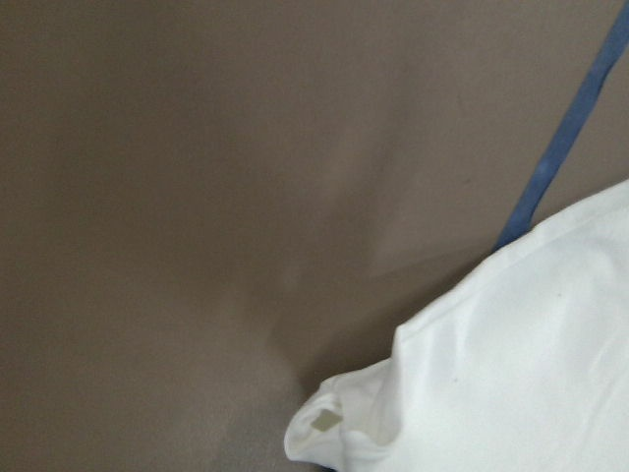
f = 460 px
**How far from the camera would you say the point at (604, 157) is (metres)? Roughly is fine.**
Around 0.19 m.

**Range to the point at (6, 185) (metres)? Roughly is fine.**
Roughly 0.15 m from the viewpoint.

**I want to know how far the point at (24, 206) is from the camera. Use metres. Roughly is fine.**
The depth is 0.15 m.

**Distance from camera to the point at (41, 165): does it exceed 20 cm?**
No

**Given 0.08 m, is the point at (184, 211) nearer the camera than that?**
No

